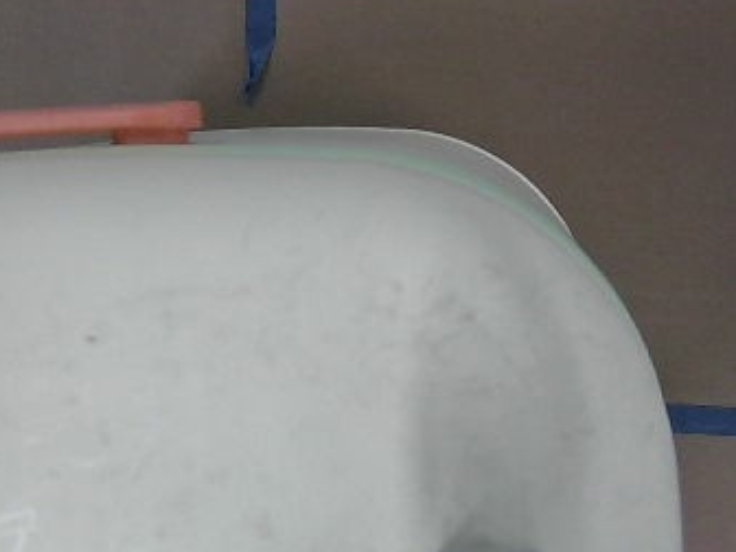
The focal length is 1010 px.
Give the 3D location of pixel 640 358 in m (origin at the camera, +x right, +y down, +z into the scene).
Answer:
(0.044, 0.013, 0.162)

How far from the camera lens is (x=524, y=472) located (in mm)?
150

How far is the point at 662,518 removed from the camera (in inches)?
6.18

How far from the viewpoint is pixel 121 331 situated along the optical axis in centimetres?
15.3

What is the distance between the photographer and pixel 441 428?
149 mm

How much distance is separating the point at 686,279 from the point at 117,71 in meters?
0.196

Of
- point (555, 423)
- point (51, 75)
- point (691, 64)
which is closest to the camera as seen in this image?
point (555, 423)

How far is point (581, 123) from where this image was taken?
315 mm

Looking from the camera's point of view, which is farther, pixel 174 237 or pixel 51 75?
pixel 51 75

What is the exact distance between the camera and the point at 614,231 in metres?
0.321

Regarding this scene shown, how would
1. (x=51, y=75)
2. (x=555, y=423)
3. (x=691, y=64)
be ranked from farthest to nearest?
(x=51, y=75), (x=691, y=64), (x=555, y=423)

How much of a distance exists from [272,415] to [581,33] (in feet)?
0.662

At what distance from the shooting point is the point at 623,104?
31.2 cm

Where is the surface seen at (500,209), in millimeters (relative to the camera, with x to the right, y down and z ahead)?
(21, -11, 162)

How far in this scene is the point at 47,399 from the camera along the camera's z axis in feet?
0.509

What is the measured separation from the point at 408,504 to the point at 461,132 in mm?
189

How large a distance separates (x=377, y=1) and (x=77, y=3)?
0.097m

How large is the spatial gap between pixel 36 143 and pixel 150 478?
0.076 metres

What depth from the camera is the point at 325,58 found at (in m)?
0.321

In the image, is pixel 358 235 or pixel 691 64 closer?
pixel 358 235

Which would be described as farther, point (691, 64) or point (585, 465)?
point (691, 64)

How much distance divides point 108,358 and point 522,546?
68 mm

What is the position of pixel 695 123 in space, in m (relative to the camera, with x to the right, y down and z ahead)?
(0.102, -0.048, 0.310)
